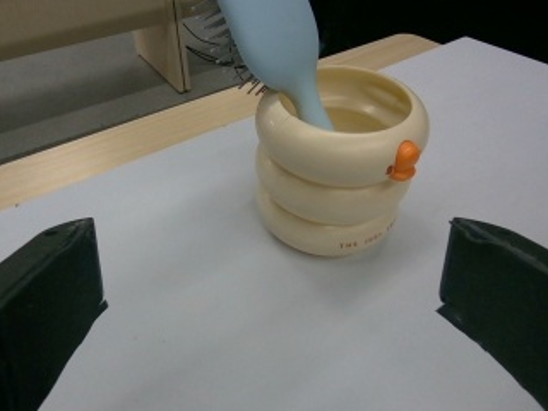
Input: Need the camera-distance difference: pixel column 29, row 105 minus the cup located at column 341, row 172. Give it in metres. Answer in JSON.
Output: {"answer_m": 1.511}
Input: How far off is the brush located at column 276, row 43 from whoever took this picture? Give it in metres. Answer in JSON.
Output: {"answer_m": 0.208}
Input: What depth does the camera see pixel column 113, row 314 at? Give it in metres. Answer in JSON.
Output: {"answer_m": 0.226}
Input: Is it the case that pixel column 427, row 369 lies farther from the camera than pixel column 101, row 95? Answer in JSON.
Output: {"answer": false}
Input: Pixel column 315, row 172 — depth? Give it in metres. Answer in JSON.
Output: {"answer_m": 0.208}
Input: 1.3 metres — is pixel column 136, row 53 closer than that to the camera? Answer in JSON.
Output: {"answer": false}
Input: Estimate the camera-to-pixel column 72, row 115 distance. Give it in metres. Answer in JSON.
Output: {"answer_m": 1.660}
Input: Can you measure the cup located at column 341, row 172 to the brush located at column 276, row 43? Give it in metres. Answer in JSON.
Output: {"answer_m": 0.081}
